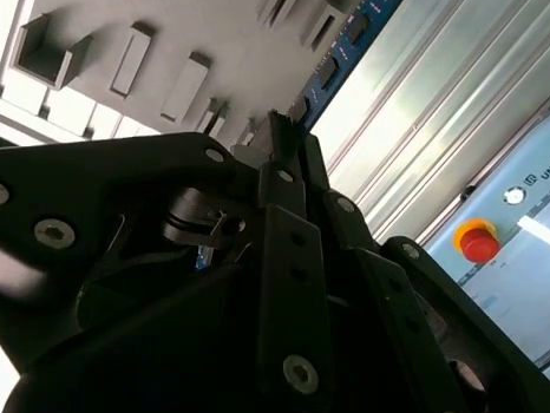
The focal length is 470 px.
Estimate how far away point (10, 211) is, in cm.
7.3
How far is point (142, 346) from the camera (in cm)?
6.7
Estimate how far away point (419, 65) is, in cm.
35.9
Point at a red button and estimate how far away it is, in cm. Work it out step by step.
Pixel: (479, 246)
Endpoints: (465, 232), (491, 258)
Apparent size = sqrt((491 - 465)^2 + (258 - 232)^2) = 37 px
Actual size: about 3.0 cm
Depth = focal length * actual size / apparent size = 470 * 3.0 / 37 = 38.1 cm
